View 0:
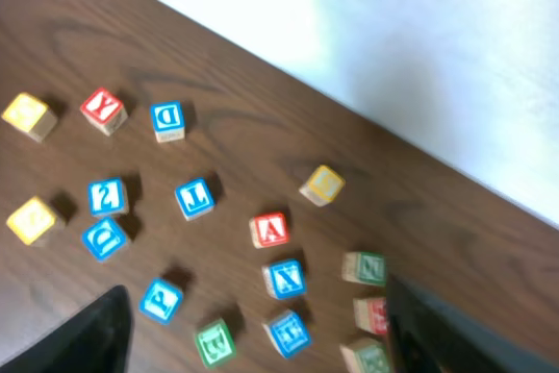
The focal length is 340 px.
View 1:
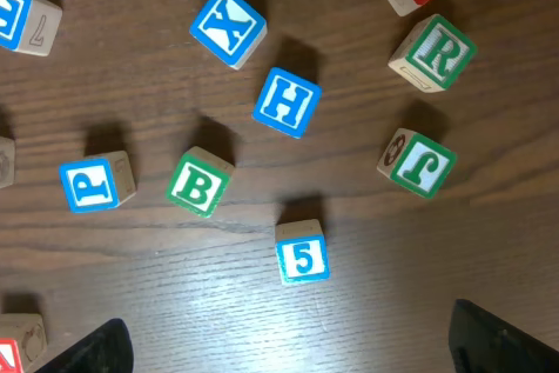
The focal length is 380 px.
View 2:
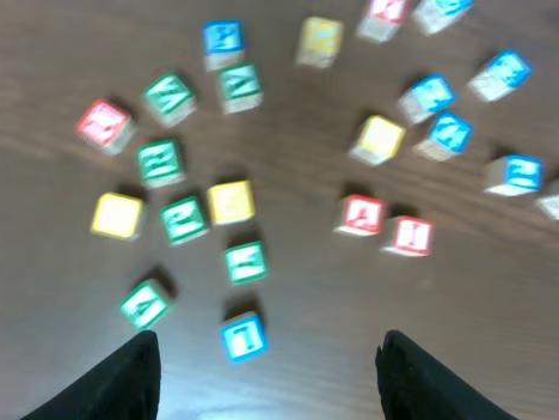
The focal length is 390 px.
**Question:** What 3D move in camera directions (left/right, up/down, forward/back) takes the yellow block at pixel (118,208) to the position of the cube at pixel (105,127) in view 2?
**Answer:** Left by 1.3 cm; up by 6.7 cm; forward by 0.6 cm

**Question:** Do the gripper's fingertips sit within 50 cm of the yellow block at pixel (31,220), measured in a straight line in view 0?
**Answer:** Yes

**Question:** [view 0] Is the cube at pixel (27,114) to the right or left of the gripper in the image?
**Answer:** Left

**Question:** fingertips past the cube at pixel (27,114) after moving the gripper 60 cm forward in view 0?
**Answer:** Yes

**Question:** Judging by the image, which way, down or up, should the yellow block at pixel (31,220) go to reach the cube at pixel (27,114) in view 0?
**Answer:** Up

